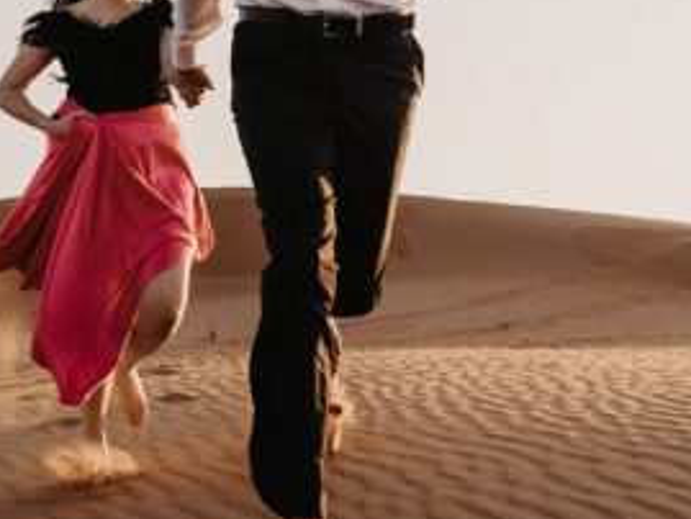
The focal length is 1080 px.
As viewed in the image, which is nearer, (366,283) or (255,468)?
(255,468)

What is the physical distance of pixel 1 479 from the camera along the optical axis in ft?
16.6

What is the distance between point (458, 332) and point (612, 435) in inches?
450

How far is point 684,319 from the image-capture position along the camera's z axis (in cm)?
1839

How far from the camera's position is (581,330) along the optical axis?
1689 cm

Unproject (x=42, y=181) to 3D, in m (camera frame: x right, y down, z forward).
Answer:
(-1.31, -0.33, 4.53)

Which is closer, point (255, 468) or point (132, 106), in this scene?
point (255, 468)

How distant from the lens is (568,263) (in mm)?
25000

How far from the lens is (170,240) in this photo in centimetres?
412

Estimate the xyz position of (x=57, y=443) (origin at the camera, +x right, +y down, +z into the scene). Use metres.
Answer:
(-1.60, 1.02, 5.97)

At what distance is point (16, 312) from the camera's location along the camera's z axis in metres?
20.5

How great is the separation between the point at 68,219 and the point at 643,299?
59.9 feet

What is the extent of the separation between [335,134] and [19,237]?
2082 millimetres

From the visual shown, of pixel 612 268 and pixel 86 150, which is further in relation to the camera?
pixel 612 268

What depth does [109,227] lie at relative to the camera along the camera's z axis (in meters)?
4.29

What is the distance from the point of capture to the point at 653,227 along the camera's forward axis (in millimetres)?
27686

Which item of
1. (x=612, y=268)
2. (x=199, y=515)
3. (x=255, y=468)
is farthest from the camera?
(x=612, y=268)

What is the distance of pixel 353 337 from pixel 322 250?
1311 cm

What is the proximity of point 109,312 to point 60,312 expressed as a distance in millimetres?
228

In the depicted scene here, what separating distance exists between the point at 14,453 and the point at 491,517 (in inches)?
116

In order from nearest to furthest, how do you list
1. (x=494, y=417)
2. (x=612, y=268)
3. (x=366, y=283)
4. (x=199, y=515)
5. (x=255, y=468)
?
(x=255, y=468) → (x=366, y=283) → (x=199, y=515) → (x=494, y=417) → (x=612, y=268)

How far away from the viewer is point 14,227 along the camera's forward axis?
4581 millimetres

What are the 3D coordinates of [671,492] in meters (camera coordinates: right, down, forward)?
(1.07, 0.76, 3.97)
